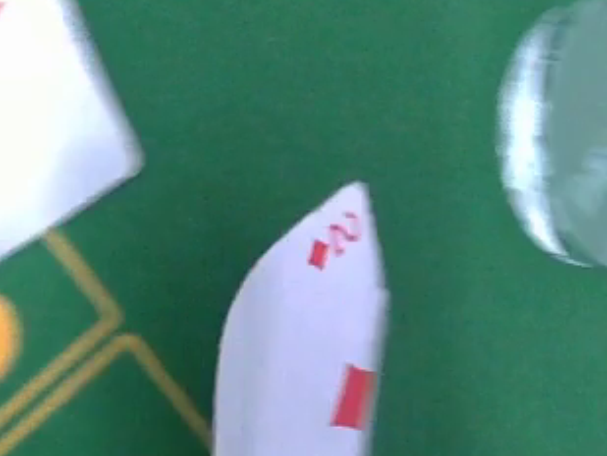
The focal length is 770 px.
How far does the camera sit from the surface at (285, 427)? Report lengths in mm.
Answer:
116 mm
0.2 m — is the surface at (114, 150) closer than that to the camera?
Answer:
yes
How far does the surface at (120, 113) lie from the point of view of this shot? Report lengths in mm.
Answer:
120 mm
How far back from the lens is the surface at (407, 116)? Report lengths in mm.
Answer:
152 mm
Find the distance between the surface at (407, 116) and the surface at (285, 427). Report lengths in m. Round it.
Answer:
0.07 m
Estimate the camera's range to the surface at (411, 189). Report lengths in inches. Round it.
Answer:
6 in
